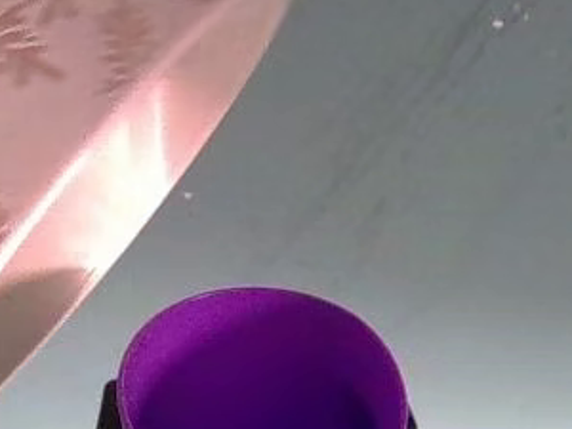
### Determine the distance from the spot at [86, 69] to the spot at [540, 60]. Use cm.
about 72.5cm

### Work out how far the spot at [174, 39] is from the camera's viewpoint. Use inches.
about 4.5in

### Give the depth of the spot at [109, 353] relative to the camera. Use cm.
about 71.4cm

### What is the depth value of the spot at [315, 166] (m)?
about 0.738m

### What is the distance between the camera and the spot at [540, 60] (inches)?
about 30.2in

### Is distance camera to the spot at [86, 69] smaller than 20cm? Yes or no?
yes

